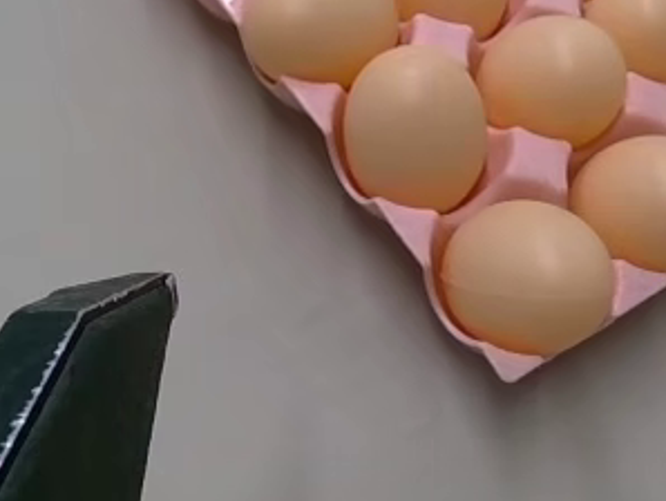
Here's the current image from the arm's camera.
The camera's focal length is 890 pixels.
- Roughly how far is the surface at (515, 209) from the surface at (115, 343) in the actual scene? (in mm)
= 157
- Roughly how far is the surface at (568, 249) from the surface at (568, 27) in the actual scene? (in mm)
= 70
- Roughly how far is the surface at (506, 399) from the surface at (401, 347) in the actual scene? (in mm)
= 31
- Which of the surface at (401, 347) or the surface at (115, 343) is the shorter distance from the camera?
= surface at (115, 343)
